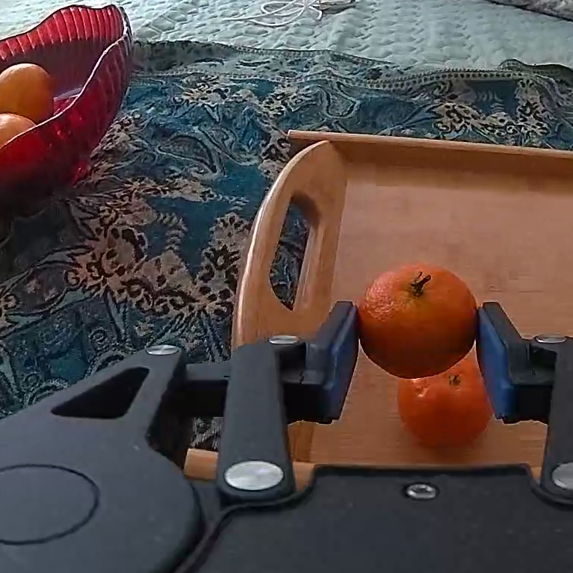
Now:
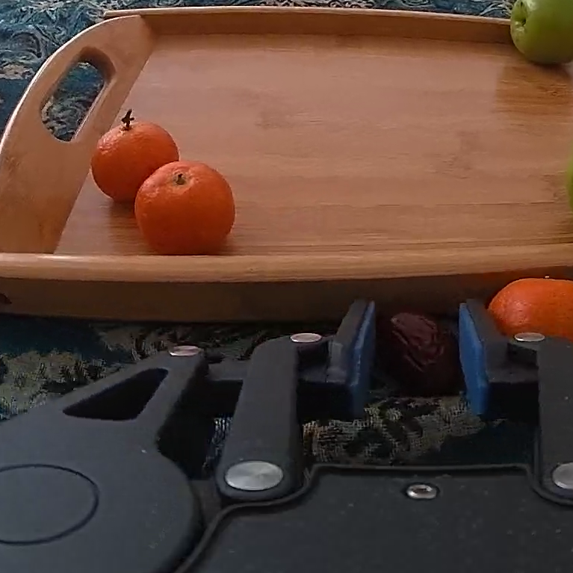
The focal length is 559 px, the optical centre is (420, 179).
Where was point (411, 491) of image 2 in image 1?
on the gripper
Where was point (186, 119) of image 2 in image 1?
hidden
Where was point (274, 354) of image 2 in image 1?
on the gripper
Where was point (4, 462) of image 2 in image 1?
on the gripper
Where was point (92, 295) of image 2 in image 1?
hidden
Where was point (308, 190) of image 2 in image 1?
hidden
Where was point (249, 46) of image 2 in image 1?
[448, 186]
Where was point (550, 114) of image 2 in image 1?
out of view
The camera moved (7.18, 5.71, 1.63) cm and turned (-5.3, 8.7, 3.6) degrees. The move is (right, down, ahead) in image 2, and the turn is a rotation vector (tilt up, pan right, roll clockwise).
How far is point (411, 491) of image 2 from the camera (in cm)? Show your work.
Match in image 1: it moves with the camera, so can't triangulate
Depth by eye ≈ 5.8 cm
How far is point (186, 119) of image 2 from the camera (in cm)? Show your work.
Match in image 1: hidden, so can't triangulate
Depth by eye ≈ 25.9 cm
